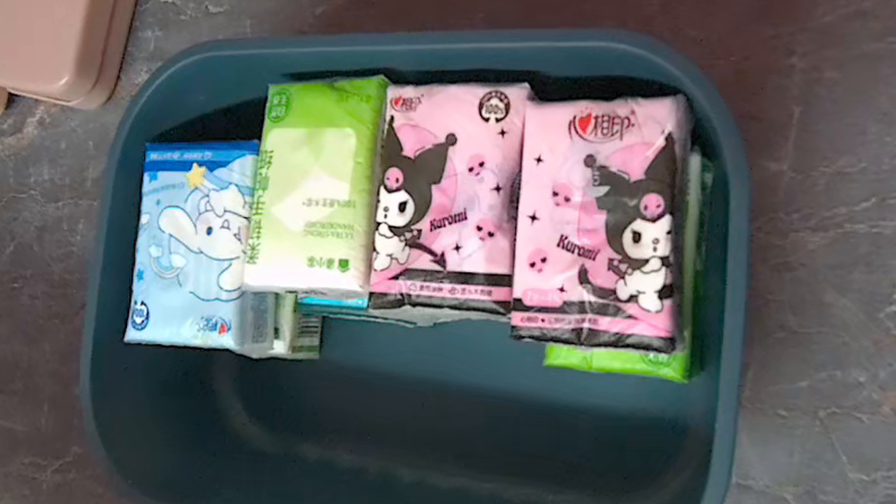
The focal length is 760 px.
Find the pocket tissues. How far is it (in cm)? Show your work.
Location: (469, 197)
Edge pixels: (442, 302), (459, 84)
Size in the image = √((459 − 442)² + (302 − 84)²) = 219 px
Actual size ≈ 6.9 cm
Distance from the camera = focal length × actual size ÷ size in the image = 760 × 6.9 ÷ 219 = 23.9 cm
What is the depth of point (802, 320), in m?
0.270
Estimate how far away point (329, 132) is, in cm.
27.2
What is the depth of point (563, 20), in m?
0.312
